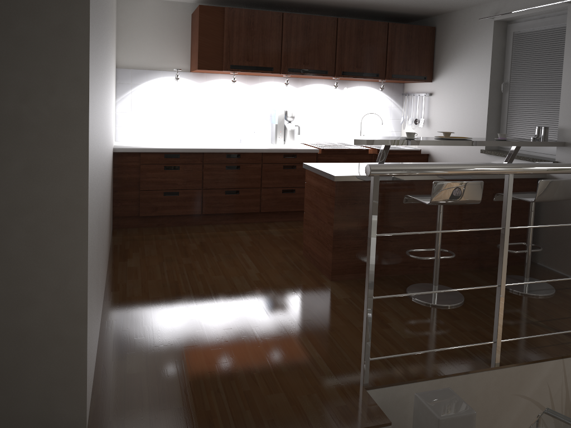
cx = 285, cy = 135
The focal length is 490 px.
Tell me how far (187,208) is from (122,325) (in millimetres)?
2161

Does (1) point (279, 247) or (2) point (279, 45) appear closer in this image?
(1) point (279, 247)

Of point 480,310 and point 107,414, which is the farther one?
point 480,310

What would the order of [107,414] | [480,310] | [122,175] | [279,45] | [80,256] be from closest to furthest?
[80,256] → [107,414] → [480,310] → [122,175] → [279,45]

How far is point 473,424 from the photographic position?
2.09 m

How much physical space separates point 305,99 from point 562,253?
3.11 meters

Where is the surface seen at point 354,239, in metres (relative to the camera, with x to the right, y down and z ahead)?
(0.52, 0.77, 3.64)

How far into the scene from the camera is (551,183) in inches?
132

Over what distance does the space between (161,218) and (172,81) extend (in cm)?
152

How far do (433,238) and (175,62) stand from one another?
3.28 meters

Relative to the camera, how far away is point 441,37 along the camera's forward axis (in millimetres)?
5539

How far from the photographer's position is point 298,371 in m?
2.39

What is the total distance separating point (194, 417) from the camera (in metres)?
2.02

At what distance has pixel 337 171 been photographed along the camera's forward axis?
3.75m

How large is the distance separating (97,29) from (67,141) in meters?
0.67

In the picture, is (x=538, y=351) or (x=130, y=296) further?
(x=130, y=296)

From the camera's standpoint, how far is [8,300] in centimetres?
178

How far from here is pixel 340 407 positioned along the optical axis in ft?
6.97

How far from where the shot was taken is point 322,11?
18.4 feet

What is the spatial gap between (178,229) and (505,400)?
3201mm

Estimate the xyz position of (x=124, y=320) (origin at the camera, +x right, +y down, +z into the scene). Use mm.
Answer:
(-946, 1081, 2863)

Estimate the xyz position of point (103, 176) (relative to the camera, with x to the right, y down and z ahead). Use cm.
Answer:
(-109, 25, 292)

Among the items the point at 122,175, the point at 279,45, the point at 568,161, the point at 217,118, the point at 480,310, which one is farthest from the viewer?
the point at 217,118
